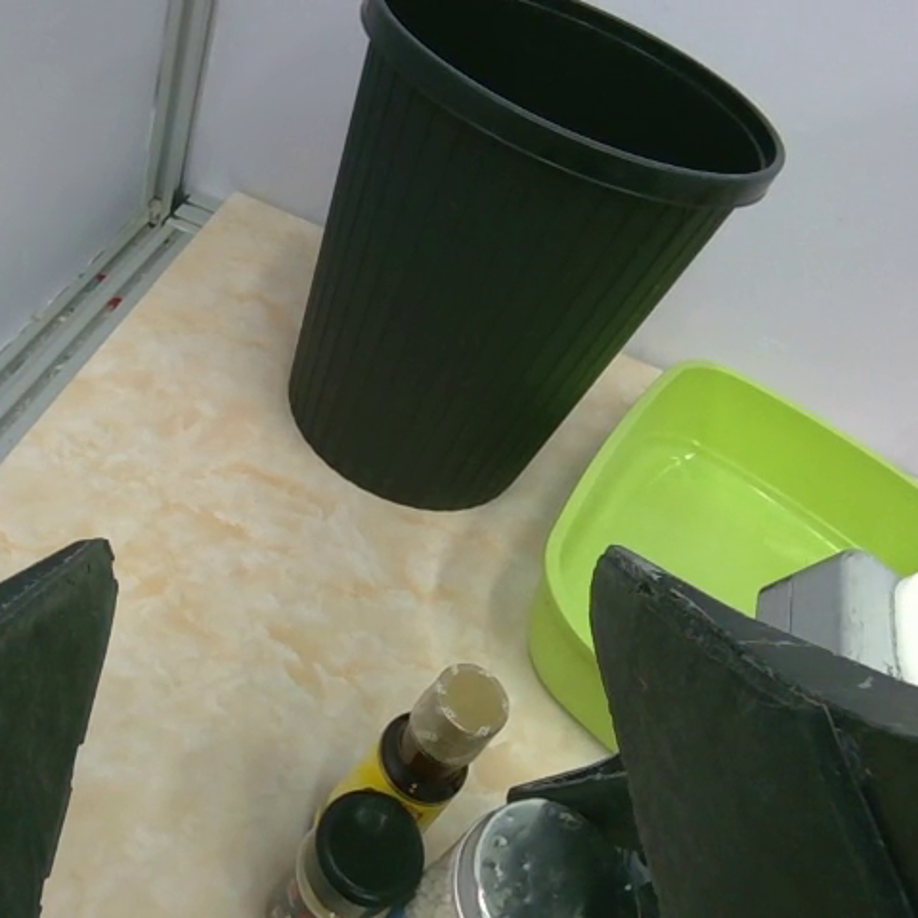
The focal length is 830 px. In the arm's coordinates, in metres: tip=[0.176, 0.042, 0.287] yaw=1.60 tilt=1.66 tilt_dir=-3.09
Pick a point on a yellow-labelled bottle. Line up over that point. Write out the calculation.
Yellow-labelled bottle: pixel (435, 737)
Going straight down, the gripper lands: below the image
Error right in the image ~ 0.075 m
Error up in the image ~ 0.047 m
Image right, in the arm's axes = (cos(yaw), sin(yaw)) = (cos(1.60), sin(1.60)) = (-0.029, 1.000)
Image up, in the arm's axes = (-sin(yaw), cos(yaw)) = (-1.000, -0.029)
Move = error right * image right + error up * image up = 0.075 * (-0.029, 1.000) + 0.047 * (-1.000, -0.029) = (-0.049, 0.074) m
Target = tip + move = (0.176, 0.042) + (-0.049, 0.074) = (0.127, 0.116) m
Length of the move = sqrt((-0.049)**2 + 0.074**2) = 0.089 m
Already lined up (within 0.02 m)? 0.089 >= 0.02, so no
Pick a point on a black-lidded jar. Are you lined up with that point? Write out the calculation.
Black-lidded jar: pixel (356, 874)
Going straight down, the gripper lands: below the image
Error right in the image ~ 0.056 m
Error up in the image ~ 0.008 m
Image right, in the arm's axes = (cos(yaw), sin(yaw)) = (cos(1.60), sin(1.60)) = (-0.029, 1.000)
Image up, in the arm's axes = (-sin(yaw), cos(yaw)) = (-1.000, -0.029)
Move = error right * image right + error up * image up = 0.056 * (-0.029, 1.000) + 0.008 * (-1.000, -0.029) = (-0.010, 0.056) m
Target = tip + move = (0.176, 0.042) + (-0.010, 0.056) = (0.166, 0.098) m
Length of the move = sqrt((-0.010)**2 + 0.056**2) = 0.057 m
Lined up (within 0.02 m)? 0.057 >= 0.02, so no
